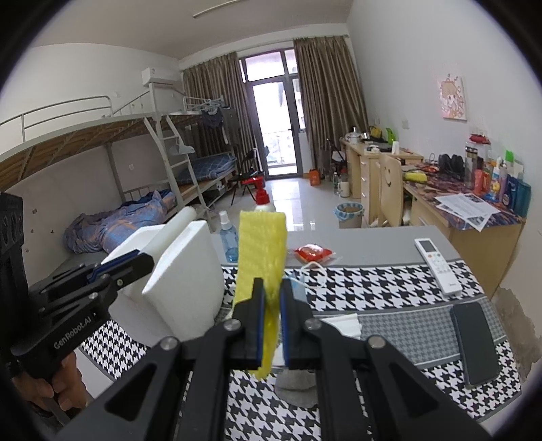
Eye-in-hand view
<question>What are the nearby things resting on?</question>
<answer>They are on a table covered with a black-and-white patterned cloth with grey bands.</answer>
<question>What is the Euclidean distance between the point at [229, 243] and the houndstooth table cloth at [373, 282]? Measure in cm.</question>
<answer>33</answer>
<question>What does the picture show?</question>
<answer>A black gripper reaches over a table with a black-and-white patterned cloth and various items on it, in a room with bunk beds, desks and a tall curtained glass door.</answer>
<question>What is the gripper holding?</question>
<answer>Apparently a yellow cloth-like item</answer>
